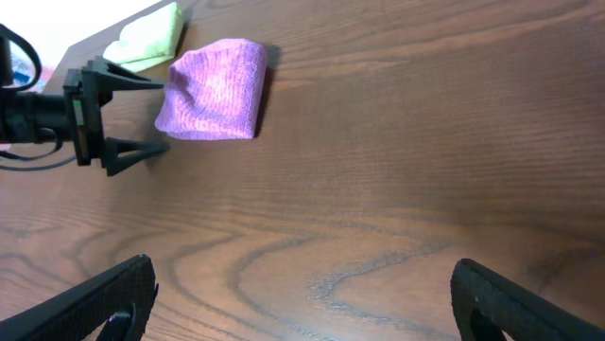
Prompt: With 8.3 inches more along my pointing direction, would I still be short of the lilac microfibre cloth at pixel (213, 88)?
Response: yes

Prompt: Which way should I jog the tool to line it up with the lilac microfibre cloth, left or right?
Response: left

